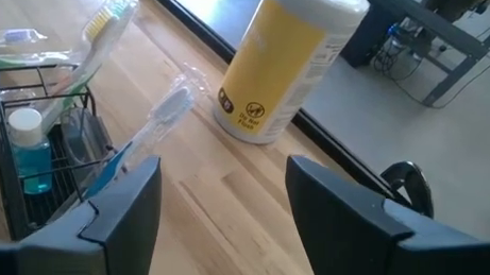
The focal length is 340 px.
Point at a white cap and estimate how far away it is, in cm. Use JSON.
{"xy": [26, 132], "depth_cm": 24.9}
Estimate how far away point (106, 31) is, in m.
0.250
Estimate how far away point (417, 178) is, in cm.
45.6
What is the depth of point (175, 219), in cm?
34.5
